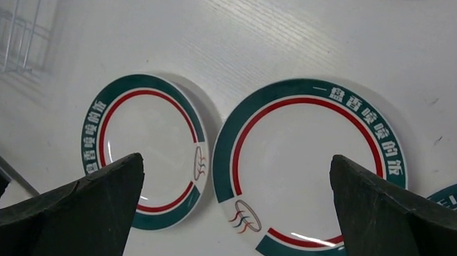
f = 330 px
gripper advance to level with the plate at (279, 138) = 0.129m
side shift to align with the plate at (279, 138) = right: 0.040m
